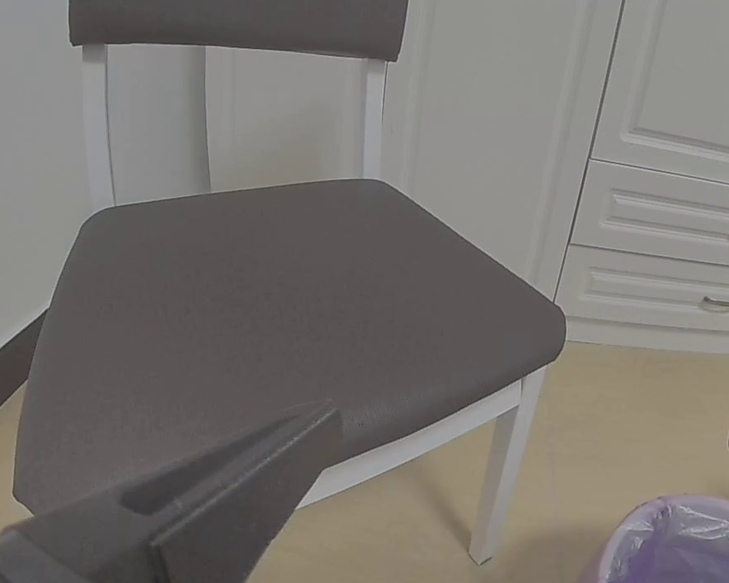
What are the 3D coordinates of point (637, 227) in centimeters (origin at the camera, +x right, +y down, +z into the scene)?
(52.7, -11.3, 72.6)

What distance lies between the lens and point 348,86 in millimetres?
767

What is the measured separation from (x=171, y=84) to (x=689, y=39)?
1174 mm

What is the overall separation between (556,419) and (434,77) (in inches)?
26.78

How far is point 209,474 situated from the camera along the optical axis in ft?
0.258

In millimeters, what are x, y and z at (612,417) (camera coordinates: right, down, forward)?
(458, 267, 749)

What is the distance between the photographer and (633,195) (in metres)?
0.695

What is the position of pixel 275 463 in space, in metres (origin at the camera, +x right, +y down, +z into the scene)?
(-0.018, 0.033, 0.088)

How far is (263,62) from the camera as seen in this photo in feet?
2.608

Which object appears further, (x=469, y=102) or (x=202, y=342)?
(x=469, y=102)

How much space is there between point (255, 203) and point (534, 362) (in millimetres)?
339

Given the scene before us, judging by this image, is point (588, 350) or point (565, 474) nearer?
point (565, 474)

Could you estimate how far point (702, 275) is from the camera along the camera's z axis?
2.409 feet

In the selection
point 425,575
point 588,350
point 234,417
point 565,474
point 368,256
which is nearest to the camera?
point 234,417

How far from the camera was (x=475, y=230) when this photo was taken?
2.798 feet

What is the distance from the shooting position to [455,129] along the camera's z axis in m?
0.750

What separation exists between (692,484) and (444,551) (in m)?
0.441

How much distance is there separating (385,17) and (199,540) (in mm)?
555

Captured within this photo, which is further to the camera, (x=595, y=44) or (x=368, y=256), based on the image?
(x=595, y=44)

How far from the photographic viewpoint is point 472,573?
0.557 meters

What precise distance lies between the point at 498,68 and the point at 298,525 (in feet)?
2.617

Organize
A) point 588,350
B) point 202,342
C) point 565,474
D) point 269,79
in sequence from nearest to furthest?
point 202,342
point 565,474
point 269,79
point 588,350

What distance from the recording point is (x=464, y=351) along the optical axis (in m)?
0.300
